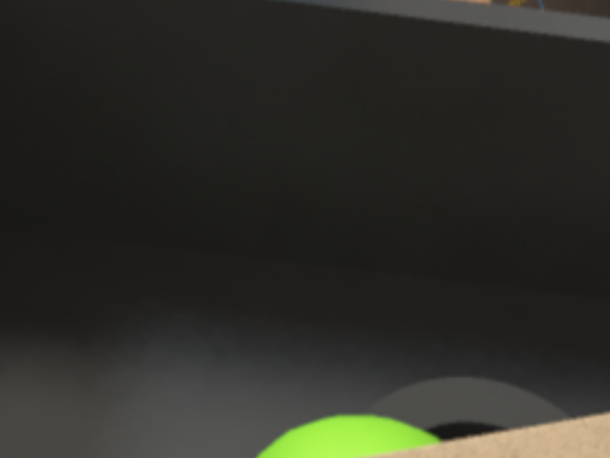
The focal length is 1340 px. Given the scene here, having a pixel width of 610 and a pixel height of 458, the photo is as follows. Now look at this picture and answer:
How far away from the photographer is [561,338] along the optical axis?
0.51 metres

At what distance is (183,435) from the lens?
1.517ft

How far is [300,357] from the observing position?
0.48m

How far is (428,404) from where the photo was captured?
1.426 feet

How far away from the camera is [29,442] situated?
44.9 cm

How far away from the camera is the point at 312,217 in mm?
460

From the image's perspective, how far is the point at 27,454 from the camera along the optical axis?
1.469 feet

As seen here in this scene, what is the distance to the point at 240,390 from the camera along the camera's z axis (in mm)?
473
